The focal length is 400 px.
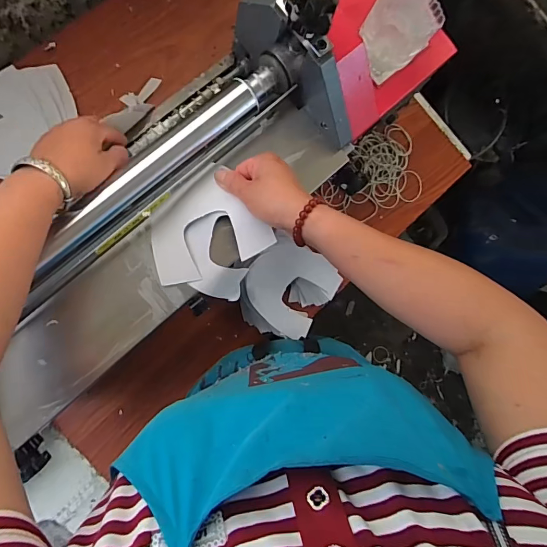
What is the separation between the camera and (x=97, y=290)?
0.481 metres

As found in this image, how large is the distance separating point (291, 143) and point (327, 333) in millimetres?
974

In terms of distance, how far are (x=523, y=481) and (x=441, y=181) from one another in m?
0.565

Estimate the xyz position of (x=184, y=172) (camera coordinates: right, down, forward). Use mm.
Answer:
(-97, -110, 436)

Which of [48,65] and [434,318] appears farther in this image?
[48,65]

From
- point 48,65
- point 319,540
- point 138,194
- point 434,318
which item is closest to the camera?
point 319,540

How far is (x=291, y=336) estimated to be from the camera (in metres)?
0.646

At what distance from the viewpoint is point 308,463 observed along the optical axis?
0.220m

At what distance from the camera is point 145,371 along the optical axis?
634mm

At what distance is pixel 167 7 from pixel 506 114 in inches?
36.06

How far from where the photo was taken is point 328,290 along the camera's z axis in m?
0.649

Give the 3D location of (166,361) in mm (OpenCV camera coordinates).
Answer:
(-172, 141, 644)

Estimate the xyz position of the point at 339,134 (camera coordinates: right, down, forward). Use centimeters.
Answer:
(7.7, -16.3, 47.5)

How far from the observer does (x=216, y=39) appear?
66.4cm

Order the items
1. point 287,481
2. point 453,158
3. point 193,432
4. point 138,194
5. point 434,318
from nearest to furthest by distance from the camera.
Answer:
1. point 287,481
2. point 193,432
3. point 434,318
4. point 138,194
5. point 453,158

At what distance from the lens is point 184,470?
26.0cm

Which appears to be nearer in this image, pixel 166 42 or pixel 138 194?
pixel 138 194

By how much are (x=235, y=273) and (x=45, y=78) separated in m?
0.437

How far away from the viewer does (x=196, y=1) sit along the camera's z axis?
665 mm

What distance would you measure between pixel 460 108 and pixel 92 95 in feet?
3.290

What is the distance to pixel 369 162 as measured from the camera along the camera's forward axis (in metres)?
0.698

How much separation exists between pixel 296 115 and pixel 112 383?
0.472 meters

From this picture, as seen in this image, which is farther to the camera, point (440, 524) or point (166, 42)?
point (166, 42)
